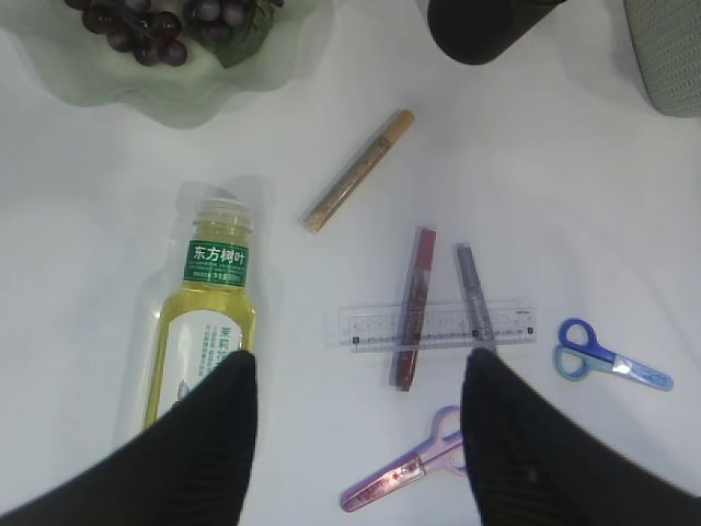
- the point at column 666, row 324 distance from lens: 49.9 cm
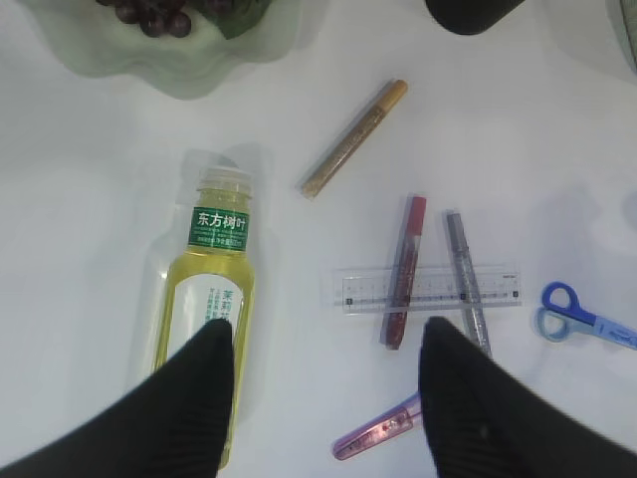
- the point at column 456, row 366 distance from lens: 9.3 cm
